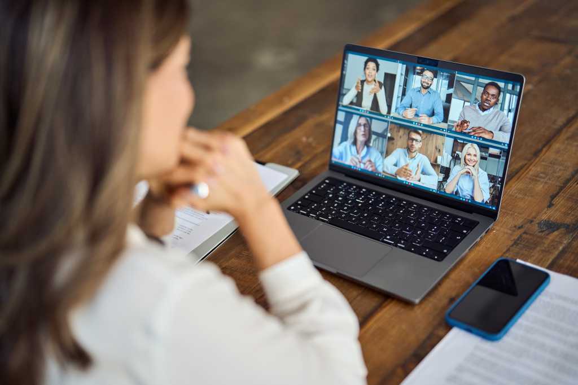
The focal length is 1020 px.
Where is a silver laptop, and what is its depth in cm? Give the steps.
Location: (407, 169)
Opposite edges: (350, 277), (463, 65)
Apparent size = sqrt((463 - 350)**2 + (277 - 65)**2) = 240 px
Actual size ~ 34.4 cm
Distance from the camera = focal length * actual size / apparent size = 1020 * 34.4 / 240 = 146.2 cm
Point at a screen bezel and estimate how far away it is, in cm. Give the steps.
Location: (445, 66)
Opposite edges: (351, 44), (499, 212)
Apparent size = sqrt((499 - 351)**2 + (212 - 44)**2) = 224 px
Actual size ~ 32.3 cm
Distance from the camera = focal length * actual size / apparent size = 1020 * 32.3 / 224 = 147.1 cm
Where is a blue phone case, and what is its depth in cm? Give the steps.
Location: (509, 323)
Opposite edges: (450, 326), (548, 280)
Apparent size = sqrt((548 - 450)**2 + (326 - 280)**2) = 108 px
Actual size ~ 13.6 cm
Distance from the camera = focal length * actual size / apparent size = 1020 * 13.6 / 108 = 128.4 cm
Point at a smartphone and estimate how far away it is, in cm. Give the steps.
Location: (498, 298)
Opposite edges: (455, 326), (539, 269)
Apparent size = sqrt((539 - 455)**2 + (326 - 269)**2) = 102 px
Actual size ~ 13.1 cm
Distance from the camera = focal length * actual size / apparent size = 1020 * 13.1 / 102 = 131.0 cm
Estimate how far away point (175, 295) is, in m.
1.034
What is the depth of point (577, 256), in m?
1.398
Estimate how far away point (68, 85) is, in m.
0.996
